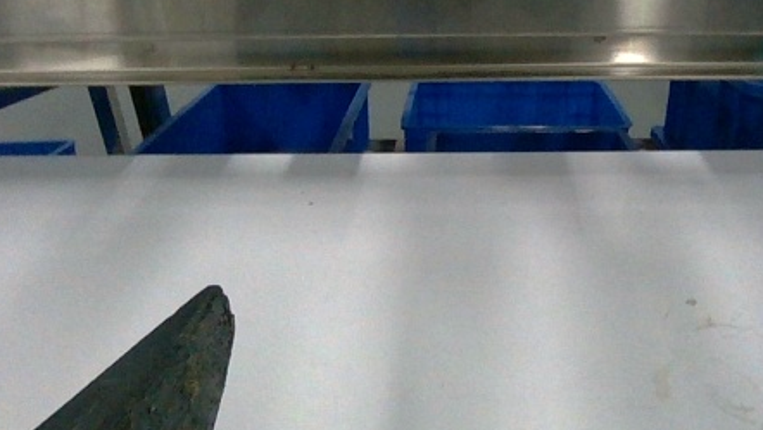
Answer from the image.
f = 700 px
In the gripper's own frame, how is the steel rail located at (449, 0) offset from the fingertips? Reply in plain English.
Go 1.5 centimetres left, 7.7 centimetres down and 37.3 centimetres forward.
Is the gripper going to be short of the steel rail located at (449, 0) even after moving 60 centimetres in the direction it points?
No
